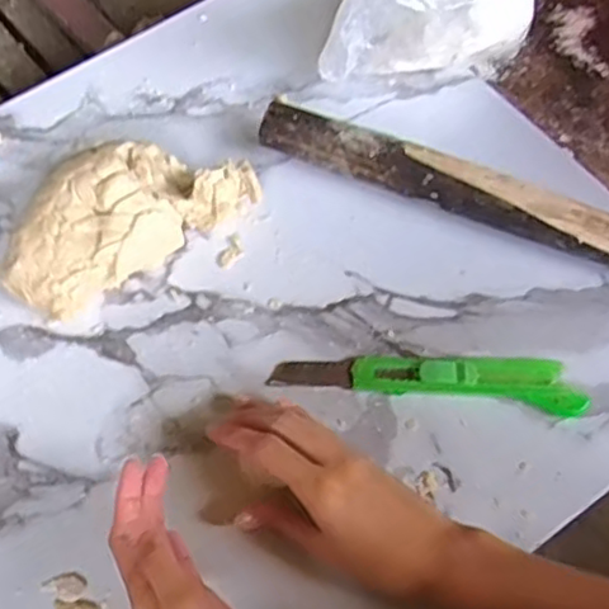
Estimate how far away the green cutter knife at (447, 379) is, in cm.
48.2
